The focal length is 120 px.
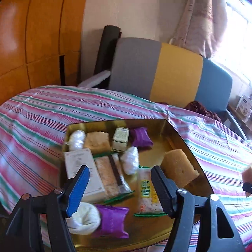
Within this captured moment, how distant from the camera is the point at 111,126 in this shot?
31.1 centimetres

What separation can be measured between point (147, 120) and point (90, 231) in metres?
0.289

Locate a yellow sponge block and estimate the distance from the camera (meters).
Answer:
[178,168], 0.204 meters

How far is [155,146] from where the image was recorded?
1.037 feet

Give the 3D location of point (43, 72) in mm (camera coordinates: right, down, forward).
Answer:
(-677, -466, 740)

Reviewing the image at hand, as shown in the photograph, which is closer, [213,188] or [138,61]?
[213,188]

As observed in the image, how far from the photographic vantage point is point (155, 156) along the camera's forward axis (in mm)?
289

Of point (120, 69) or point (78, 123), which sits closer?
point (78, 123)

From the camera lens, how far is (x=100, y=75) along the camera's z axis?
856mm

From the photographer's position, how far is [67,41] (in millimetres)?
862

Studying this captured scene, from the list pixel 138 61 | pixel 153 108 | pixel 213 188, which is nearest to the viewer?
pixel 213 188

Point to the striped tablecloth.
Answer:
(35, 120)

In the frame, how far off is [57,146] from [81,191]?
9.44 inches

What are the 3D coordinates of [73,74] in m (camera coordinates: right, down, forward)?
(-0.584, -0.607, 1.182)

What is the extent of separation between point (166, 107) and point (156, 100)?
40.9 cm

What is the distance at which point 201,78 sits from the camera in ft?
2.618

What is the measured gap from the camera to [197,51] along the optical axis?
2.560 feet

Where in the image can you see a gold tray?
(161,124)

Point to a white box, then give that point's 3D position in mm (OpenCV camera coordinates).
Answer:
[78, 158], at (-86, 59, 197)

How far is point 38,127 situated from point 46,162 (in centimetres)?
15.1

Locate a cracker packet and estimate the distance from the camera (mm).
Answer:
(146, 192), 188 mm

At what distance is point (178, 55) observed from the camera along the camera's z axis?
2.590ft
